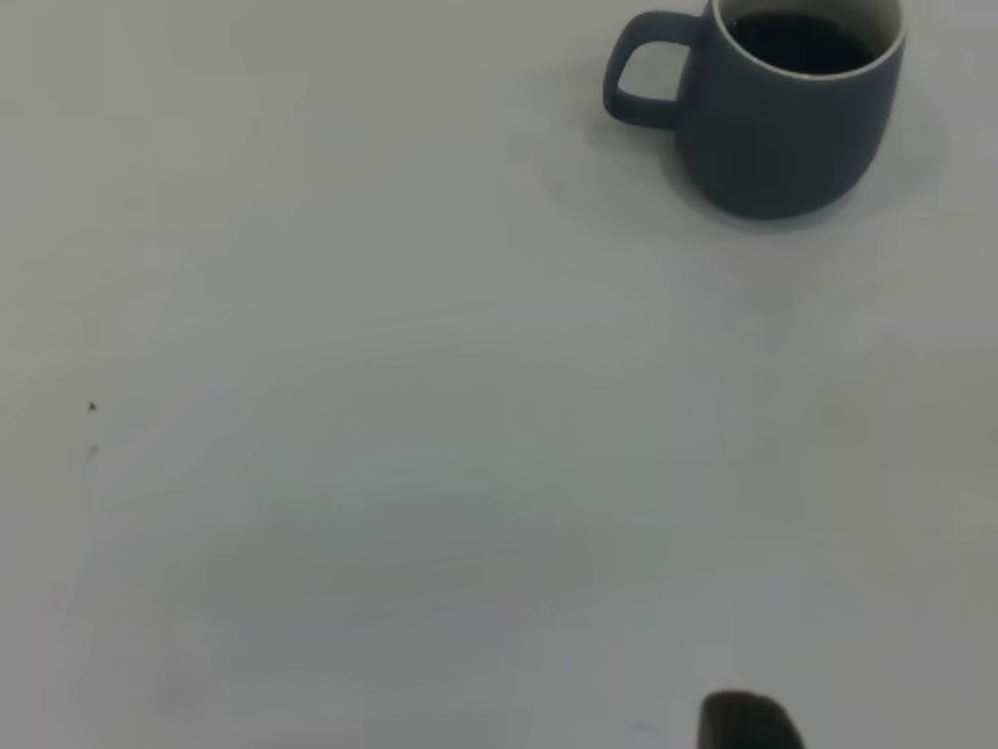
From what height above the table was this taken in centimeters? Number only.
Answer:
46.6
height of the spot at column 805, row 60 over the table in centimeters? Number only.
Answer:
5.3
